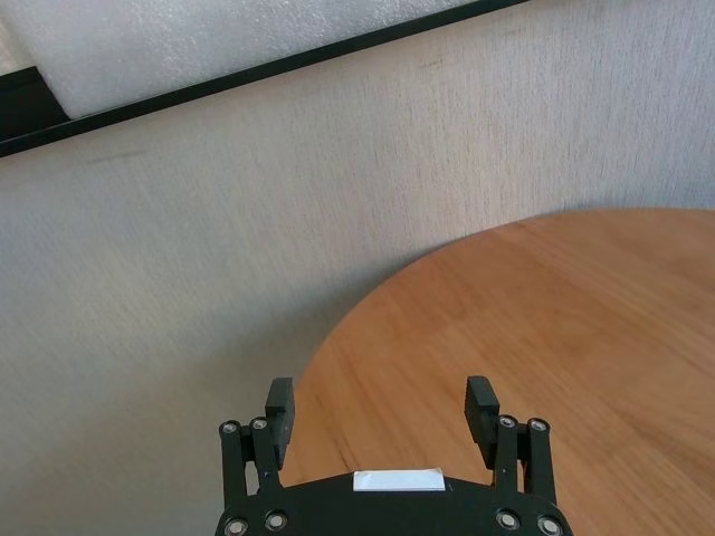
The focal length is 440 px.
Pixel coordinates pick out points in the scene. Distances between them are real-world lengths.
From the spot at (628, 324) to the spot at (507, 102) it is 9.6 inches.
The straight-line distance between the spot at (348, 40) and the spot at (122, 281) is 14.4 inches.
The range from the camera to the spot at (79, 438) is 26.0 inches.
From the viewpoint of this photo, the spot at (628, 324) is 14.9 inches away.
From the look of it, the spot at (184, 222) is 18.7 inches from the camera.
